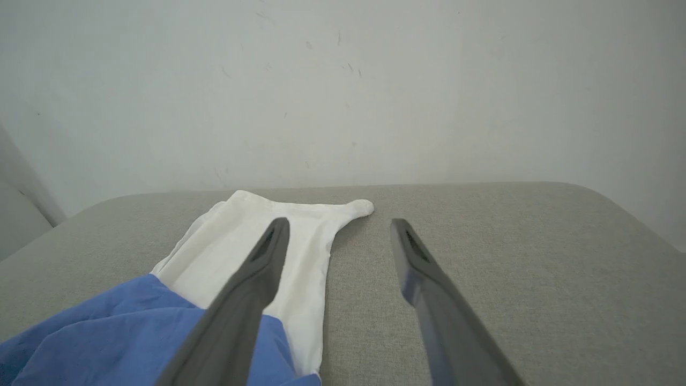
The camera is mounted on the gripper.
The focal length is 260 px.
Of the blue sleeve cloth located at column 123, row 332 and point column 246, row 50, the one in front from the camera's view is the blue sleeve cloth located at column 123, row 332.
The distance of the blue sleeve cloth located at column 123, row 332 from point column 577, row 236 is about 52 cm.
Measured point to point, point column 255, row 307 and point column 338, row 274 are 24 cm apart.
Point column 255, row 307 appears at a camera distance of 7 cm.
